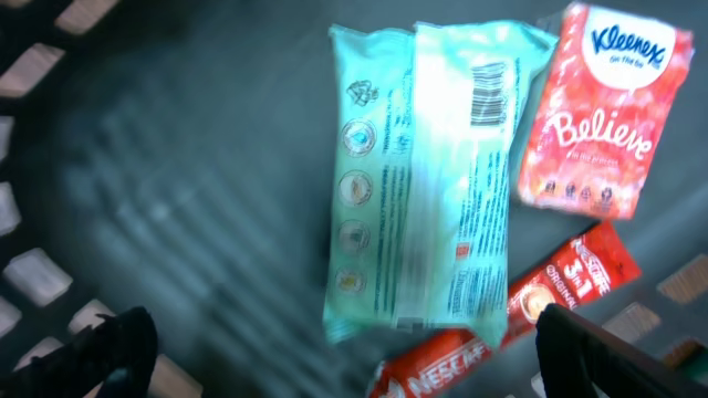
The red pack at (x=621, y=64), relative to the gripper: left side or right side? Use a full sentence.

With respect to the fingers, the red pack at (x=621, y=64) is located on the right.

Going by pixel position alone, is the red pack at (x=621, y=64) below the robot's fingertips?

No.

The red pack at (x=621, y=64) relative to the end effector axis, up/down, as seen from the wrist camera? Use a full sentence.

In the gripper's frame, the red pack at (x=621, y=64) sits relative to its pointing line, up or down, at 6.0 centimeters up.

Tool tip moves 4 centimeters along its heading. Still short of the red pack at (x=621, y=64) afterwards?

Yes.

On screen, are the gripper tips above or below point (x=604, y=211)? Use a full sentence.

The gripper tips appear below point (x=604, y=211) in the image.

